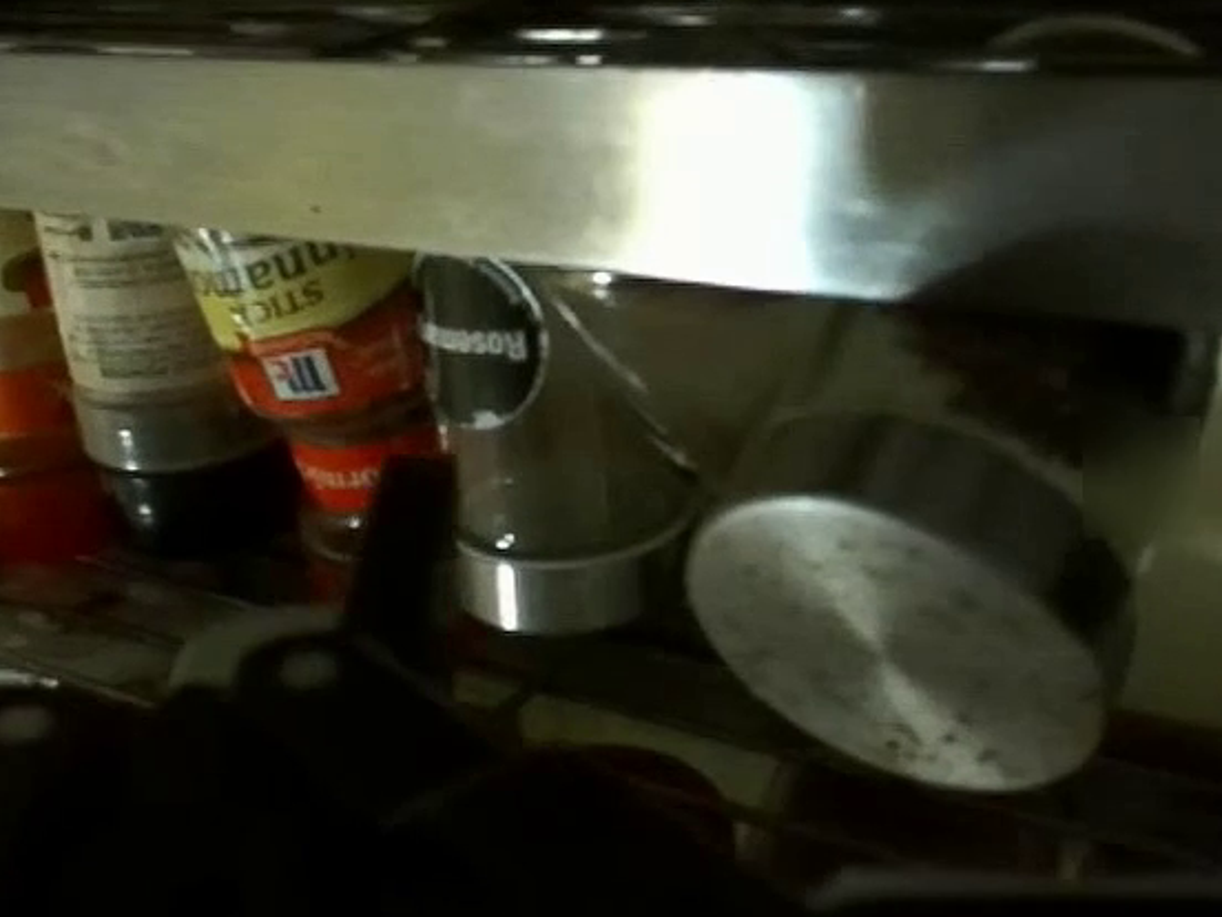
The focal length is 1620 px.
Question: Tell me how wide the grey lid located at [906, 592] is. In cm, please.
Answer: The real width of the grey lid located at [906, 592] is roughly 4.6 cm.

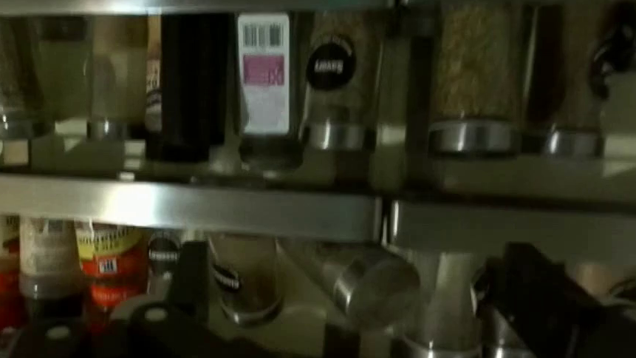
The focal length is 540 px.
Question: Tell me how wide the jar labelled Basil located at [342, 65] is. In cm, please.
Answer: The real width of the jar labelled Basil located at [342, 65] is roughly 3.9 cm.

